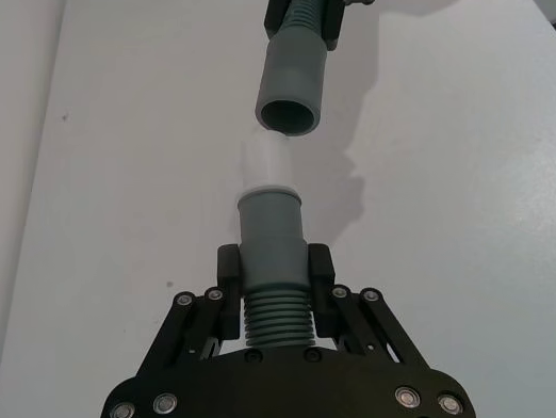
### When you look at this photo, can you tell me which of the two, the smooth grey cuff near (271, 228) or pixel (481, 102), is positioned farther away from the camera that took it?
pixel (481, 102)

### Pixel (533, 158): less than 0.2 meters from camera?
no

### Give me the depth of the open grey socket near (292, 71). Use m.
about 0.164 meters

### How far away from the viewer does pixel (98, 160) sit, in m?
about 0.448 meters

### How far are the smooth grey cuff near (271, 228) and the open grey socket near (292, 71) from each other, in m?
about 0.062 meters

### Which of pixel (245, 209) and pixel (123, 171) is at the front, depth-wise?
pixel (245, 209)

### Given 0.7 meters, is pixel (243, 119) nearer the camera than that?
yes

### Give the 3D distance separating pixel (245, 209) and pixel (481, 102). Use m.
about 0.252 meters

